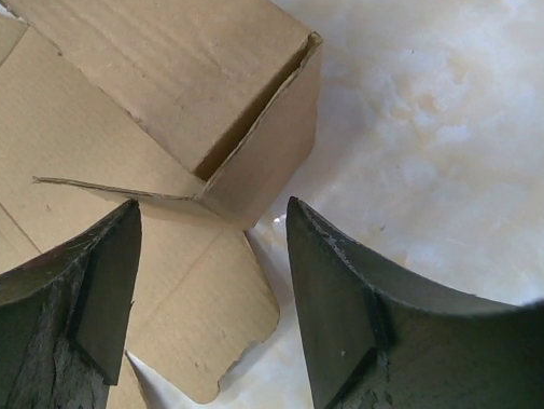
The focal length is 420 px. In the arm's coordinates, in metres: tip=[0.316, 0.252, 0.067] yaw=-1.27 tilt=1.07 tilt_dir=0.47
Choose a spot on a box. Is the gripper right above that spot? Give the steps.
Box: pixel (154, 82)
Spot straight below the gripper: (248, 215)
Error right in the picture ~ -0.004 m
Error up in the picture ~ 0.033 m
Picture right, in the arm's axes = (cos(yaw), sin(yaw)) = (cos(-1.27), sin(-1.27)) = (0.296, -0.955)
Picture up, in the arm's axes = (-sin(yaw), cos(yaw)) = (0.955, 0.296)
Move = error right * picture right + error up * picture up = -0.004 * (0.296, -0.955) + 0.033 * (0.955, 0.296) = (0.030, 0.014) m
New position = tip + move = (0.316, 0.252) + (0.030, 0.014) = (0.346, 0.266) m
Distance to move = sqrt(0.030**2 + 0.014**2) = 0.033 m
Lined up (within 0.02 m)? 0.033 >= 0.02, so no
